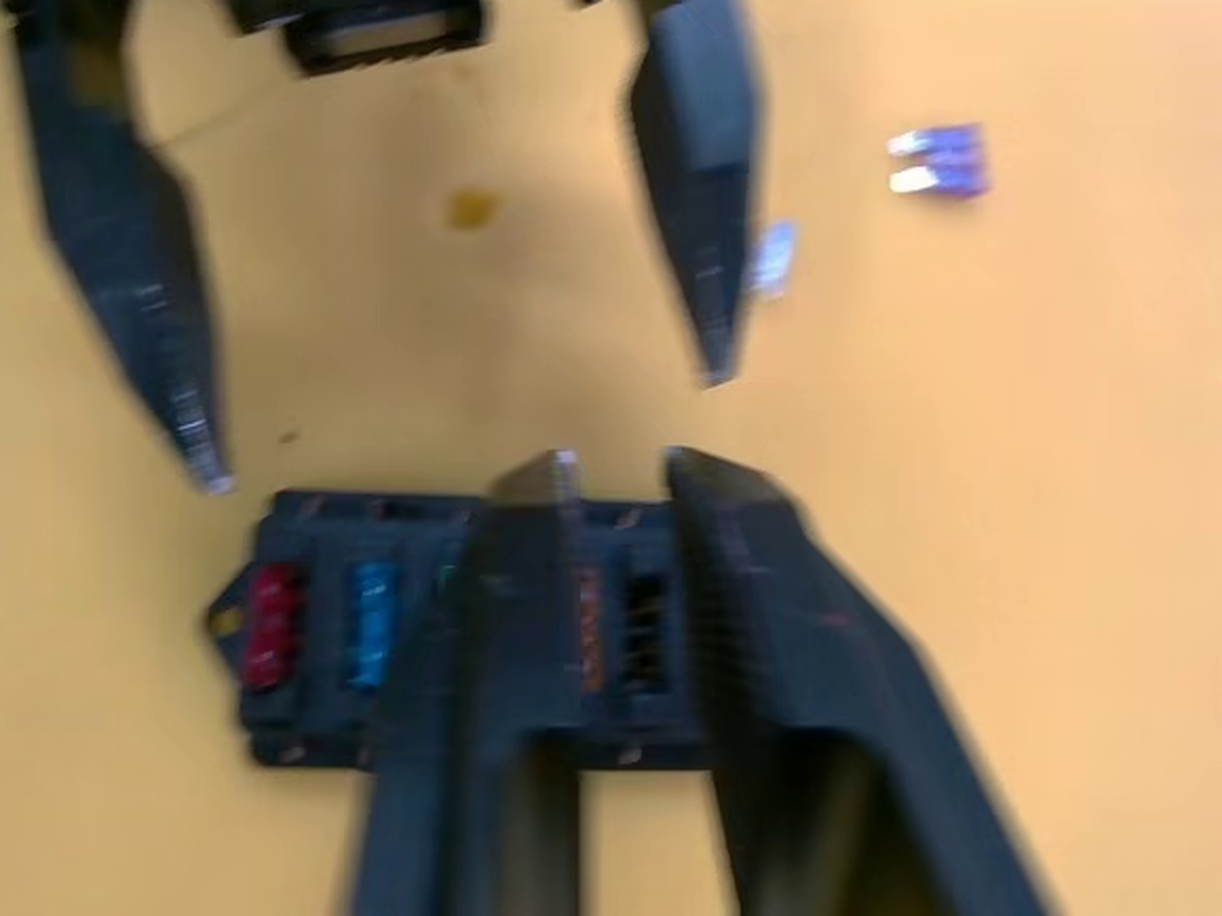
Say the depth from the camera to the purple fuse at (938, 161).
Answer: ~0.204 meters
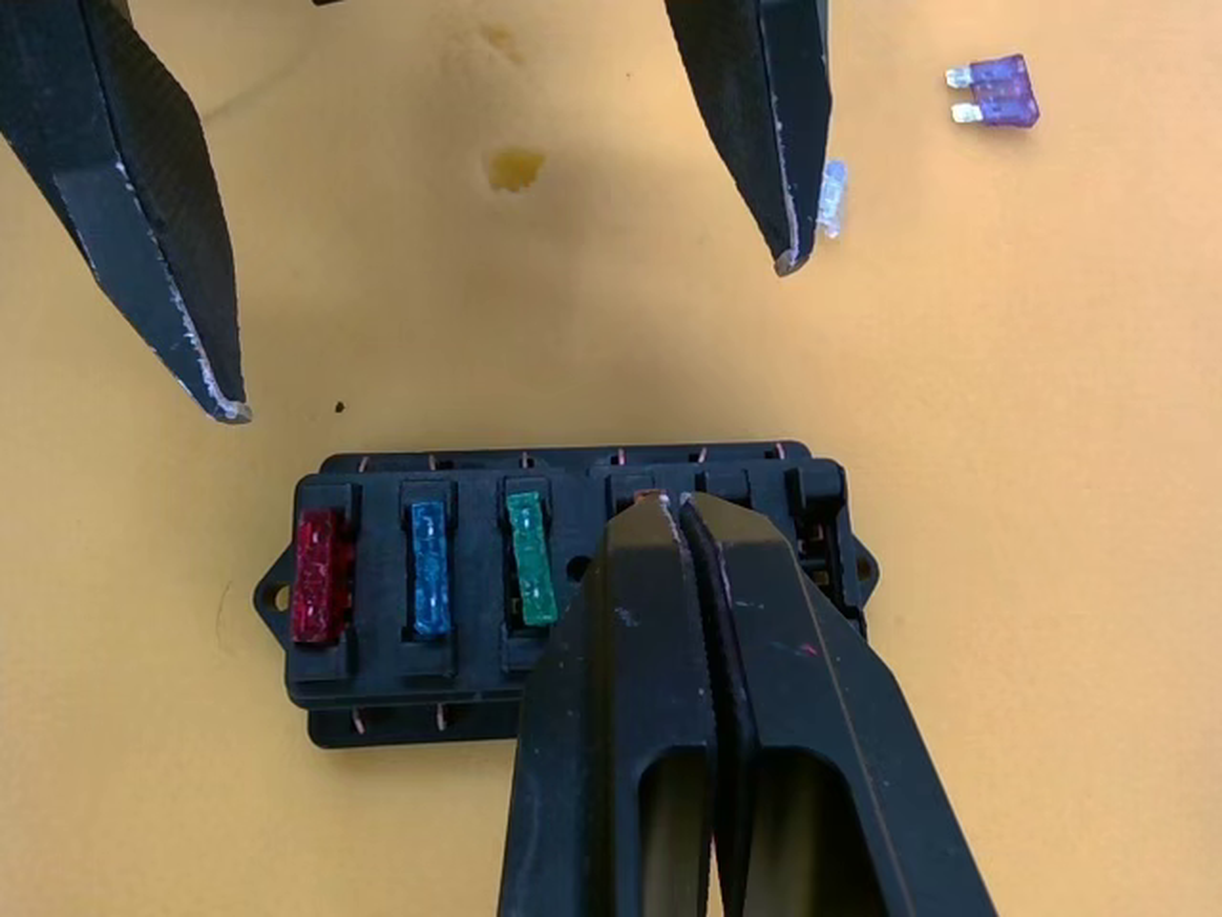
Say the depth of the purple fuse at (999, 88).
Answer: ~0.178 meters
